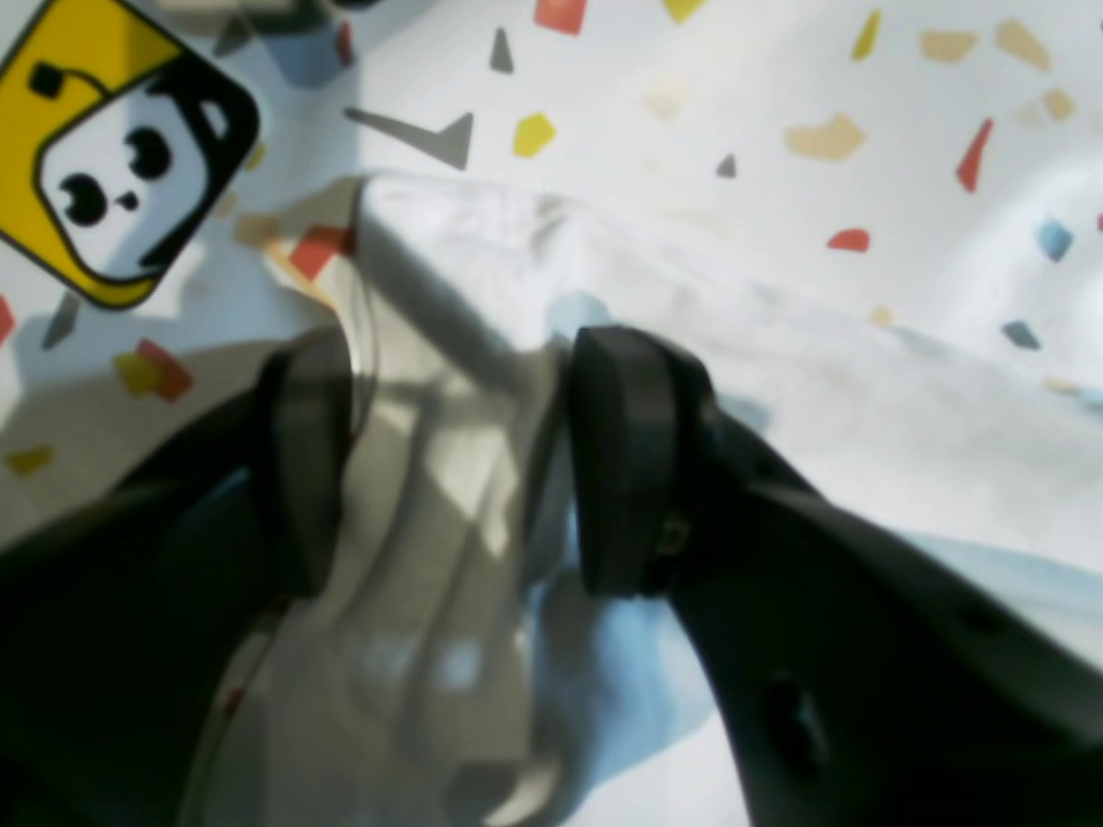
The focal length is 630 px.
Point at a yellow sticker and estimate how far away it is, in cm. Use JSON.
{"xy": [110, 130], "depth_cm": 11.5}
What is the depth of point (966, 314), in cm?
12.0
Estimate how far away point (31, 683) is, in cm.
5.5
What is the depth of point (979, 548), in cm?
11.5
